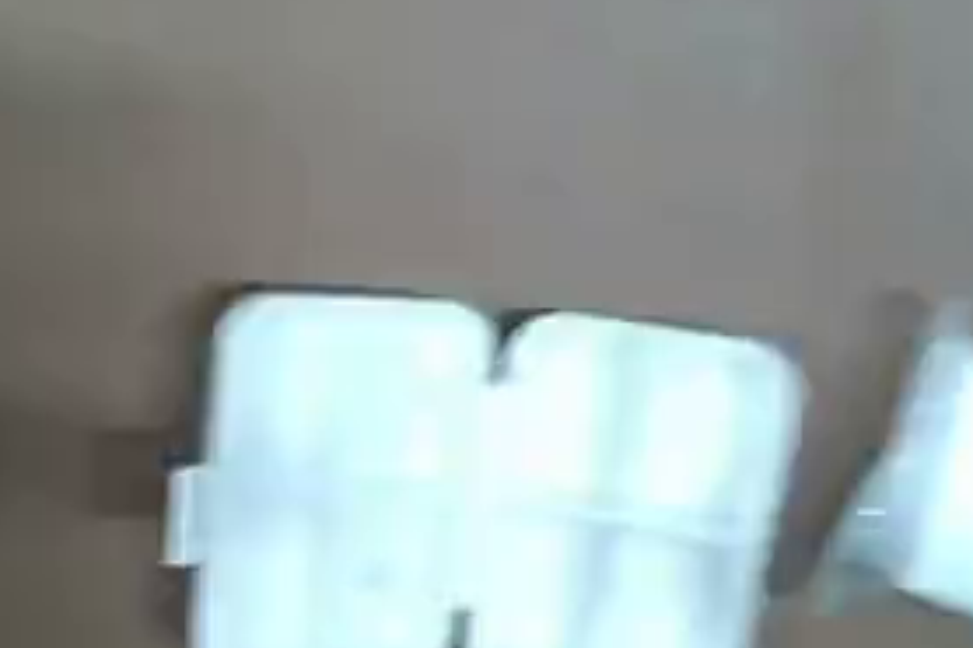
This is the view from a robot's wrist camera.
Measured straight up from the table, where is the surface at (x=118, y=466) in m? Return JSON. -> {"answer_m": 0.000}
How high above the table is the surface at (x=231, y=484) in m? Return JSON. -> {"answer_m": 0.016}
